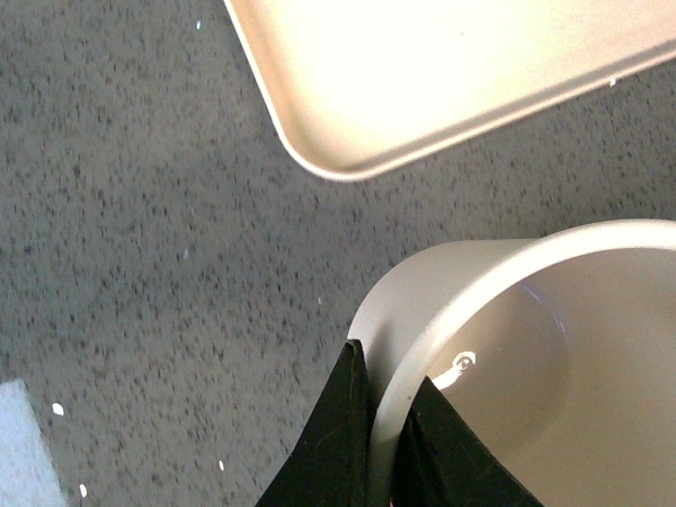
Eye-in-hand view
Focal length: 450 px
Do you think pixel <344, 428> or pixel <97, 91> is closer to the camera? Pixel <344, 428>
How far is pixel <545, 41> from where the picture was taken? 9.3 inches
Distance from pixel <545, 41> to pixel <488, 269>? 8.5 inches
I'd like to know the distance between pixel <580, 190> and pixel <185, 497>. 9.4 inches
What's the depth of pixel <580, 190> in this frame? 9.0 inches
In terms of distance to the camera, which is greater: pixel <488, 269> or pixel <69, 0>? Pixel <69, 0>
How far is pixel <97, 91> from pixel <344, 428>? 8.9 inches
